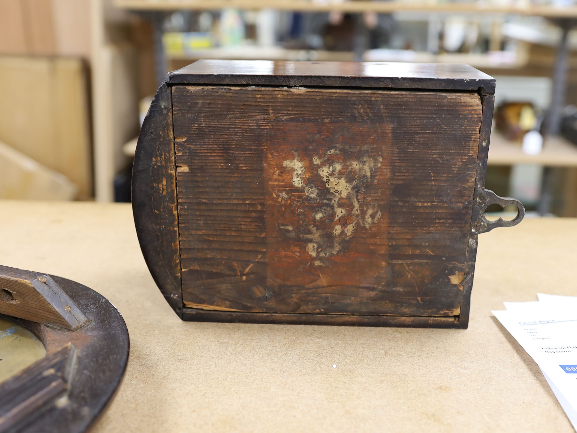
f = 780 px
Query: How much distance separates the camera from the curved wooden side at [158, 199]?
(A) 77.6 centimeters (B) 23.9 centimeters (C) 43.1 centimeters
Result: A
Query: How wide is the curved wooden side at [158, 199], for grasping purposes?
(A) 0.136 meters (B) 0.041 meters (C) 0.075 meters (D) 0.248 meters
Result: B
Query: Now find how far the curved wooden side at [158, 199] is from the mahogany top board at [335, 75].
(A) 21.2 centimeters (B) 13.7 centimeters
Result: A
